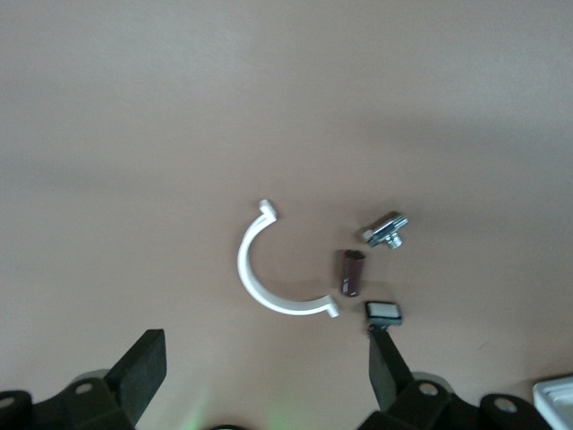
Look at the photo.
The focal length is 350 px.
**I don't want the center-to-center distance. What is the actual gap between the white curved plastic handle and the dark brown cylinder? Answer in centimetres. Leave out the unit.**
1.7

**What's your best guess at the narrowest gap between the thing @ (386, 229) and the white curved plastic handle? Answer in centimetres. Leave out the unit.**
8.9

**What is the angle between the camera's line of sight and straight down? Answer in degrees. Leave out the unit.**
21

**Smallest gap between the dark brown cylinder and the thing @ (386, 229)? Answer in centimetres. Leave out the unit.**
1.6

